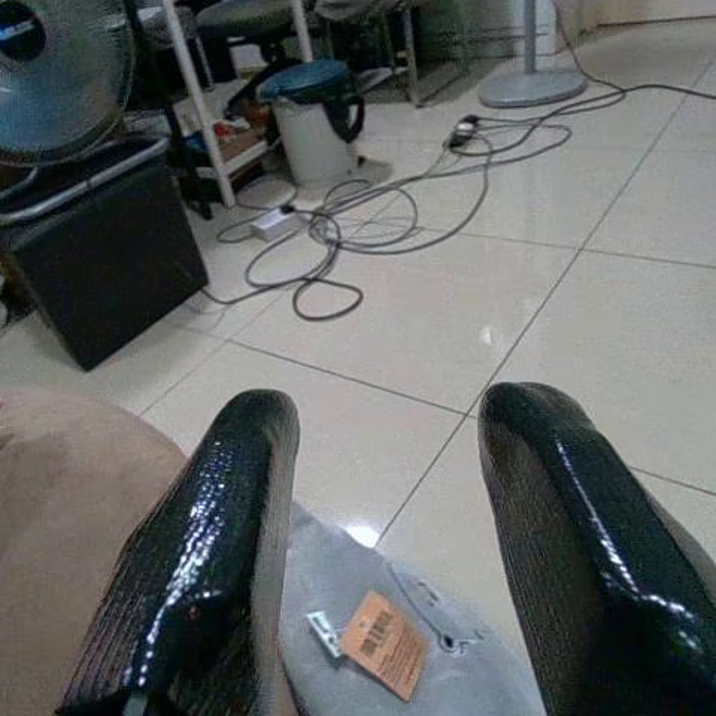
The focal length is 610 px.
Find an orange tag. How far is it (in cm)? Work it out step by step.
Location: (373, 643)
Endpoints: (352, 617), (420, 668)
Size in the image = √((420 − 352)² + (668 − 617)²) = 85 px
True size ≈ 4.7 cm
Distance = focal length × true size ÷ size in the image = 610 × 4.7 ÷ 85 = 33.7 cm
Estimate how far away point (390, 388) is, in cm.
106.7
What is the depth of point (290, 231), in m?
1.60
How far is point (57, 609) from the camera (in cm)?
37.8
